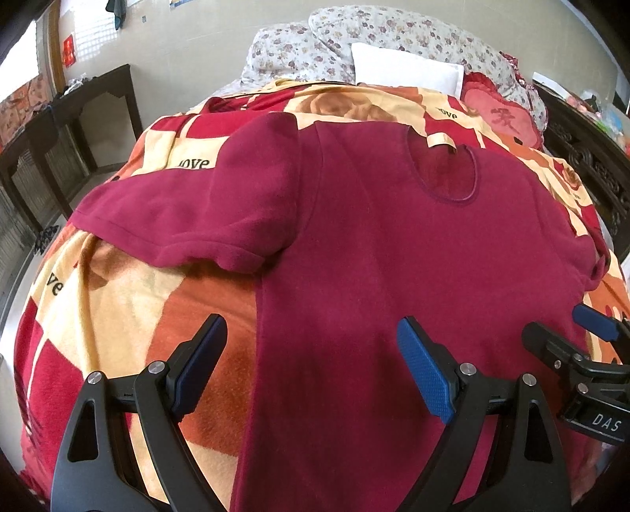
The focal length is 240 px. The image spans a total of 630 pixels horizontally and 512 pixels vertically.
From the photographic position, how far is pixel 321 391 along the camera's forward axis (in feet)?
0.422

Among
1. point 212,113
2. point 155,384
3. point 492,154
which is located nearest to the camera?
point 155,384

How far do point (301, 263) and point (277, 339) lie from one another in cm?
6.0

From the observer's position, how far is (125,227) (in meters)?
0.177

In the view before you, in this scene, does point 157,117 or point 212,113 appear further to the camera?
point 157,117

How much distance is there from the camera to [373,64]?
23.56 inches

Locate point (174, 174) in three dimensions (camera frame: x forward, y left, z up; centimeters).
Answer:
(22.4, 15.0, 9.0)

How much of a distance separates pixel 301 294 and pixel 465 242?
0.161m

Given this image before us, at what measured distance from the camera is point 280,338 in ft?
0.490

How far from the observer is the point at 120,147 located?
4.276 feet

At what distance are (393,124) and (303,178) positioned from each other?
0.479ft

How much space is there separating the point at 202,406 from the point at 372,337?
0.401 feet

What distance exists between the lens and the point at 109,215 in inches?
7.43

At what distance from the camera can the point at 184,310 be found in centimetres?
16.0

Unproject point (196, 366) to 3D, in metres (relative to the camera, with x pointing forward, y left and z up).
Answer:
(0.077, 0.043, -0.041)

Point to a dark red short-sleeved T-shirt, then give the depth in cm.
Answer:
(393, 244), 18.9 cm

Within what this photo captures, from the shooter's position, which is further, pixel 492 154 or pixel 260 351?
pixel 492 154

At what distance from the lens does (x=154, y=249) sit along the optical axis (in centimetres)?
16.6
